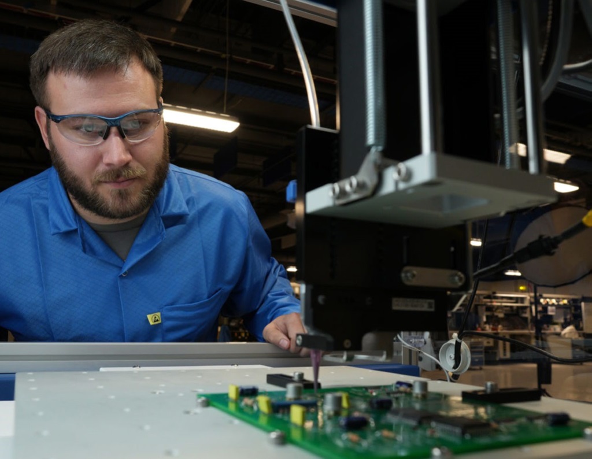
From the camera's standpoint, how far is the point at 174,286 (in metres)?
1.61

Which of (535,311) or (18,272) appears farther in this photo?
(535,311)

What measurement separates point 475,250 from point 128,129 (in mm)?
1382

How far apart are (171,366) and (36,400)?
1.88ft

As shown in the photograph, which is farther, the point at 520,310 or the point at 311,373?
the point at 520,310

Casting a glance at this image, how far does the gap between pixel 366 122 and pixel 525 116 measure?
200 millimetres

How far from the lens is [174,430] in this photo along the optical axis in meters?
0.52

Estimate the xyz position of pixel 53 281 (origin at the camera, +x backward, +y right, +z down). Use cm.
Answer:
(-152, -69, 15)

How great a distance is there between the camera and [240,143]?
30.4 ft

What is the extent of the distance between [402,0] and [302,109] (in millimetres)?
7384

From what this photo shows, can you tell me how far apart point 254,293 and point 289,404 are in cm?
121

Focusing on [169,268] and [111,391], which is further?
[169,268]

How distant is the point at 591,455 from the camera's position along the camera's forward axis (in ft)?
1.61

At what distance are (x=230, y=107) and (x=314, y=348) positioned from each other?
7.48 metres

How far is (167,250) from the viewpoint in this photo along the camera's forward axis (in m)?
1.65

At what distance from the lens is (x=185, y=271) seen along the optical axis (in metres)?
1.65

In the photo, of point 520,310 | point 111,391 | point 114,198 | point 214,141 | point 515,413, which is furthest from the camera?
point 214,141

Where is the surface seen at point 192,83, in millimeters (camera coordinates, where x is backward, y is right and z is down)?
(-6793, -1311, -1855)

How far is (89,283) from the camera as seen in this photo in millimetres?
1530

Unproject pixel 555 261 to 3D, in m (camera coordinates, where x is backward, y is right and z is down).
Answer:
(-4.00, 1.94, 0.24)

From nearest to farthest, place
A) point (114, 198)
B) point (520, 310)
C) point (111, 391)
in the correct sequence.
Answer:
point (111, 391)
point (114, 198)
point (520, 310)

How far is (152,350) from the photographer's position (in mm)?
1278

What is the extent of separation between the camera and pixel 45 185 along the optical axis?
5.59 feet
